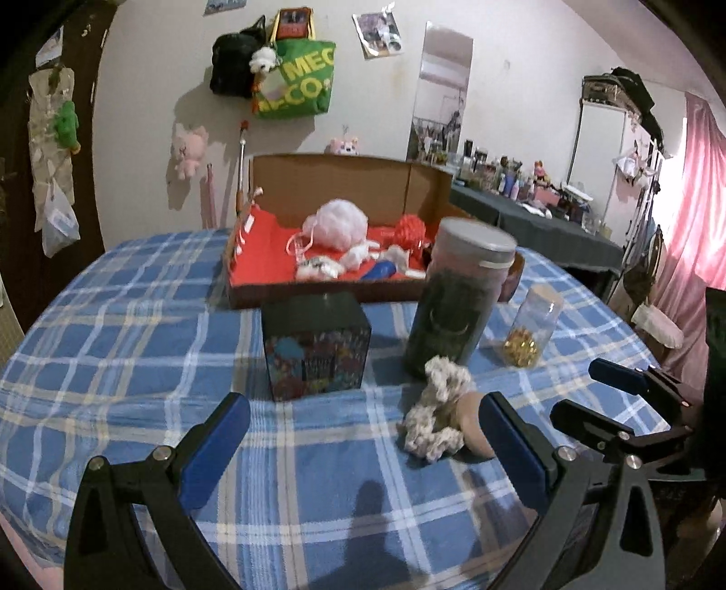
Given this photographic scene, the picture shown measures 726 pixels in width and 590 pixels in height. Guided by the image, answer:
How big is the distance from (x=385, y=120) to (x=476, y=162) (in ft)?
1.608

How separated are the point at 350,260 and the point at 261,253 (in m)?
0.116

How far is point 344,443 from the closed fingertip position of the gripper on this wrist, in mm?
67

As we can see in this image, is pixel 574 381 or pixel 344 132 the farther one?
pixel 344 132

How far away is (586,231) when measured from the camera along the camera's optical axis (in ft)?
3.601

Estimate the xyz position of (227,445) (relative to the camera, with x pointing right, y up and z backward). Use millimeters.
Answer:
(-49, -47, -84)

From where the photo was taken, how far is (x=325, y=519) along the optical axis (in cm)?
12.7

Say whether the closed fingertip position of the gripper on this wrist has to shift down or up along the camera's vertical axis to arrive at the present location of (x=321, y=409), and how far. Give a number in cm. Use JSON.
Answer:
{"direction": "down", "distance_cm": 3.2}

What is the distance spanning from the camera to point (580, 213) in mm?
1179

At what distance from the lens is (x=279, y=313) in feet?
0.561

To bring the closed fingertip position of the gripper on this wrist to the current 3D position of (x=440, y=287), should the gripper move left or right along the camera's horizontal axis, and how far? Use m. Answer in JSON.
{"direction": "right", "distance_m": 0.053}

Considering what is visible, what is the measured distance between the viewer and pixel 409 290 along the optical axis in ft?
0.955

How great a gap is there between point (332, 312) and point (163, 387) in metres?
0.152

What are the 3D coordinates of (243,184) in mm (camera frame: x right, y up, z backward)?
(-580, 631, -1152)

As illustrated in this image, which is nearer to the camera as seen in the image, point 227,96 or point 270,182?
point 270,182

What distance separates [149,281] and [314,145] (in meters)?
1.138

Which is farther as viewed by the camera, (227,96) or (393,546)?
(227,96)

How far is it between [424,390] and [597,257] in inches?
60.37

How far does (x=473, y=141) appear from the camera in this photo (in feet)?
4.116

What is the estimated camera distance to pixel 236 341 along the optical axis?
0.232 m

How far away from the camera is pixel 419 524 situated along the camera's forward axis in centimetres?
12.8

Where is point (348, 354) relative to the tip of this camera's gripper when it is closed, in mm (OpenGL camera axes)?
(-9, 9, -52)

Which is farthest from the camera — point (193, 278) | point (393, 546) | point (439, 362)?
point (193, 278)

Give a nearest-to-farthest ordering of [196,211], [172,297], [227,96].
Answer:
1. [172,297]
2. [227,96]
3. [196,211]

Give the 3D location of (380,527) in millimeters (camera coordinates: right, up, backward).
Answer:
(10, -122, -126)

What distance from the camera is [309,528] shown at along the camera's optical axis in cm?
12.1

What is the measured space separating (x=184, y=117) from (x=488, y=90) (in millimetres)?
1601
